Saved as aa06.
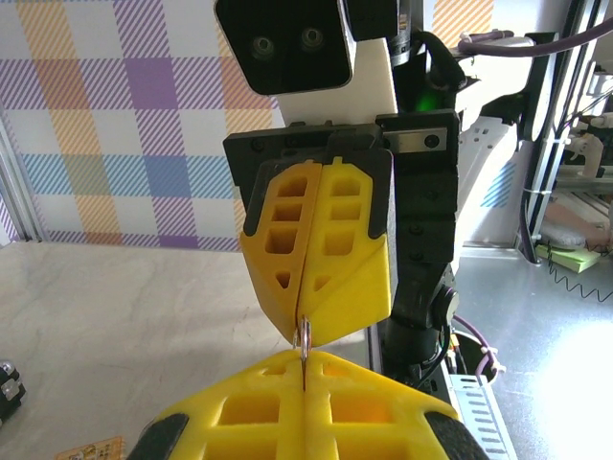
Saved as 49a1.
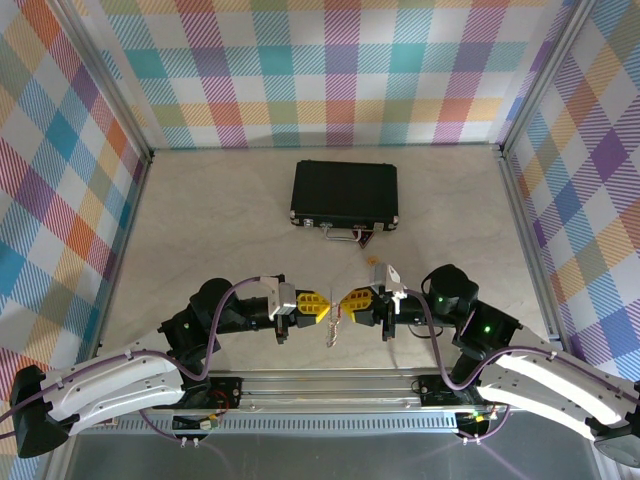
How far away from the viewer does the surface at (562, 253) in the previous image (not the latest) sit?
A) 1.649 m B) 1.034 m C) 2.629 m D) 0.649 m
D) 0.649 m
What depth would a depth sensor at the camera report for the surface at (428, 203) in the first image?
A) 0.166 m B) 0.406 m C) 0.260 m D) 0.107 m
A) 0.166 m
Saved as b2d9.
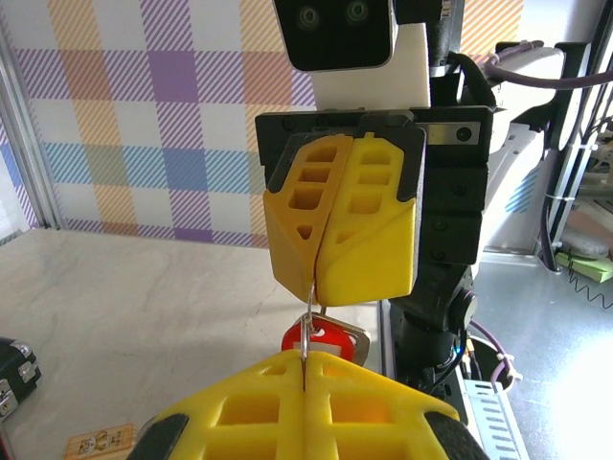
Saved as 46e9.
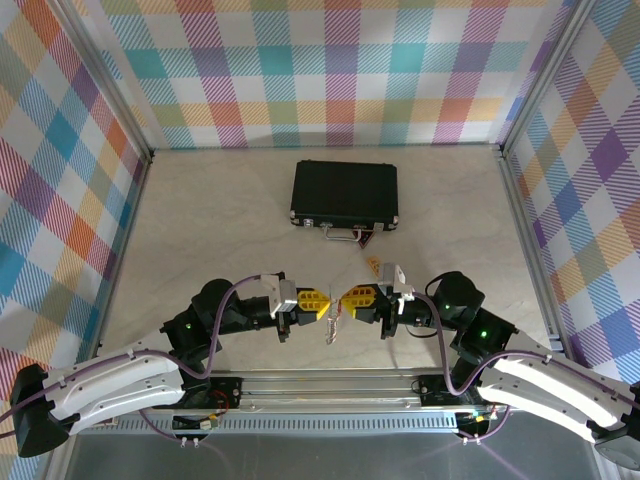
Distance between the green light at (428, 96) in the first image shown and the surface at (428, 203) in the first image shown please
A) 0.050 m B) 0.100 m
B) 0.100 m
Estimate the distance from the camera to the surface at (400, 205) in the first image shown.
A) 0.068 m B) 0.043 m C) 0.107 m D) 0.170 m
D) 0.170 m
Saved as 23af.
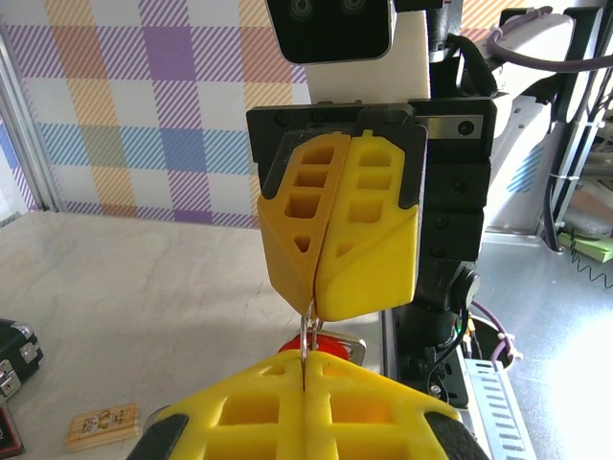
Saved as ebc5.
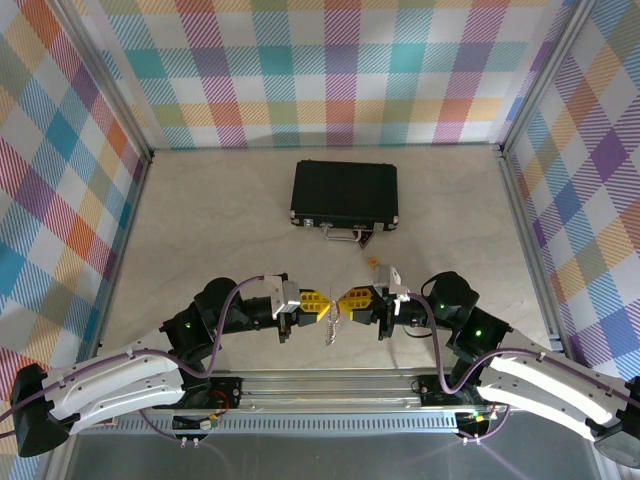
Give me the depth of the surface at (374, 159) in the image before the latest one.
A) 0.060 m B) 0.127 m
B) 0.127 m
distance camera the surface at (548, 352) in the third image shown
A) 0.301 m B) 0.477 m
B) 0.477 m
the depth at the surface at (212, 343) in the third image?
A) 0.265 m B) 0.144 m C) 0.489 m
C) 0.489 m
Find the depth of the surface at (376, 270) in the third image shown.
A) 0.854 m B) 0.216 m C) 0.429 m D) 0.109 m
D) 0.109 m
